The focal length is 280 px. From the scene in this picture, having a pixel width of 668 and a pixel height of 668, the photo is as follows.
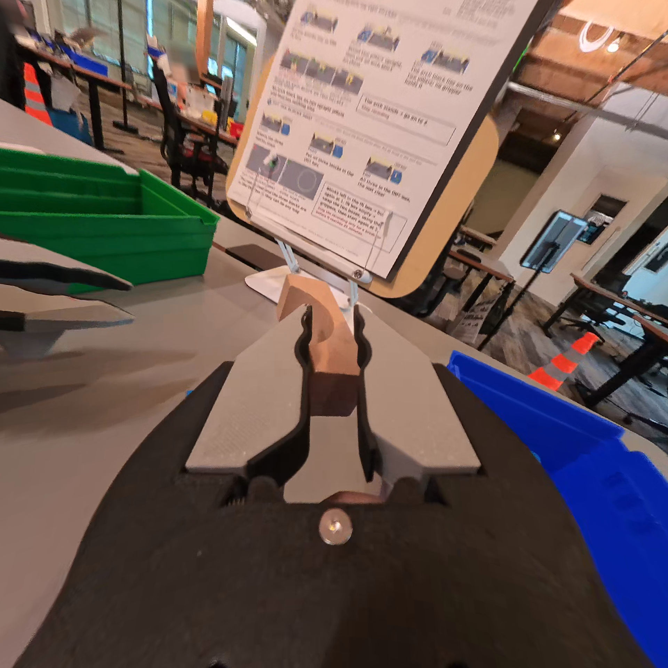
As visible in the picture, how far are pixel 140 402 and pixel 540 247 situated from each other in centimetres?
194.2

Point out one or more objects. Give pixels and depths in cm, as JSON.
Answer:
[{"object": "counter", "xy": [144, 379], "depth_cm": 28.1}, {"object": "blue bin", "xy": [578, 470], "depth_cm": 34.3}]

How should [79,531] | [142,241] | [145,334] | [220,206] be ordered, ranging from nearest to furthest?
1. [79,531]
2. [145,334]
3. [142,241]
4. [220,206]

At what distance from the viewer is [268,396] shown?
0.081m

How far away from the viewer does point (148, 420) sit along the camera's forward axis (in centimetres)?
25.0

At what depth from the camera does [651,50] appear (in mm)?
3508

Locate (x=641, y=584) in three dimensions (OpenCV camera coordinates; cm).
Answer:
(26.6, 21.7, 24.3)

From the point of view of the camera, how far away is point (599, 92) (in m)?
4.219

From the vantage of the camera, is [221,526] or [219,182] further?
[219,182]

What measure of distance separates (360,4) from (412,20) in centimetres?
7.3

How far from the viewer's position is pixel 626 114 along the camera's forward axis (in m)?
4.349

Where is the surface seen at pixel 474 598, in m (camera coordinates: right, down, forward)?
(0.021, 0.039, 0.042)

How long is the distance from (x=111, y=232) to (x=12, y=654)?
1.138 feet

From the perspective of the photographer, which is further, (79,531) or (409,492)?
(79,531)

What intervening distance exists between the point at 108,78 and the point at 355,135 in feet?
15.158

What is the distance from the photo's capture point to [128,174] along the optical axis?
0.478m

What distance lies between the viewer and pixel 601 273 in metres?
4.553

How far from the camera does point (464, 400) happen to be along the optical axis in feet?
0.264
